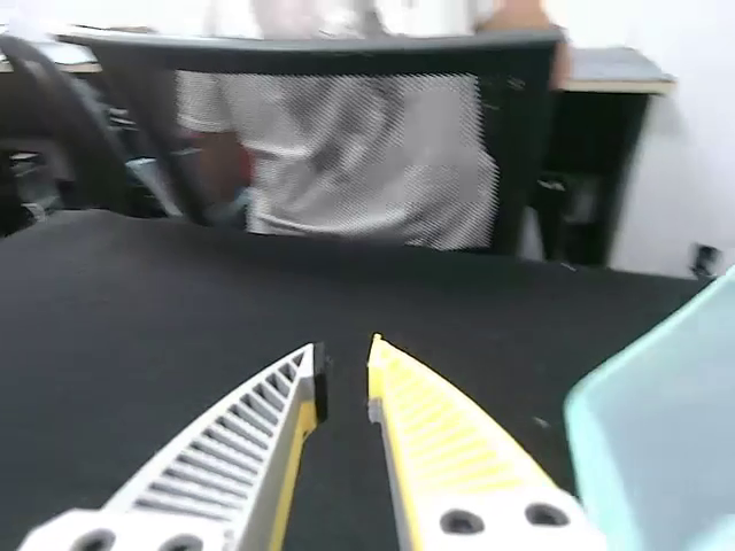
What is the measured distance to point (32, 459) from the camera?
0.277 m

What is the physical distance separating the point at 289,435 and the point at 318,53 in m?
0.395

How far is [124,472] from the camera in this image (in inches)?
10.62

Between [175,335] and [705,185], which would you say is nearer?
[175,335]

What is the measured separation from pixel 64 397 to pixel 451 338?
25.5 cm

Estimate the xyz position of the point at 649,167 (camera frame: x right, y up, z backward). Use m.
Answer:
(0.821, 0.283, -1.465)

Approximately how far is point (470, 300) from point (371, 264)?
97 mm

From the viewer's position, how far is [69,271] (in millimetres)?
454

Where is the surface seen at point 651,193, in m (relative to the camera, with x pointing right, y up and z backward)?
(0.842, 0.213, -1.491)

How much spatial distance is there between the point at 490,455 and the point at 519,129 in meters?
0.441

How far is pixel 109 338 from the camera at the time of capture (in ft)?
1.221

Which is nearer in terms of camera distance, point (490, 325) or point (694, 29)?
point (490, 325)

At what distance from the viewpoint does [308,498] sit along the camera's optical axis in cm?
25.8

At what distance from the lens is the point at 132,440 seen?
28.9 centimetres

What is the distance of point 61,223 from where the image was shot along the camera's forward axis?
541mm

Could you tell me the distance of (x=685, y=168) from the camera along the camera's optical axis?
1.439 metres

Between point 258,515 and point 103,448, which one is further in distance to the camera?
point 103,448

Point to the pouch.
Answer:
(666, 424)
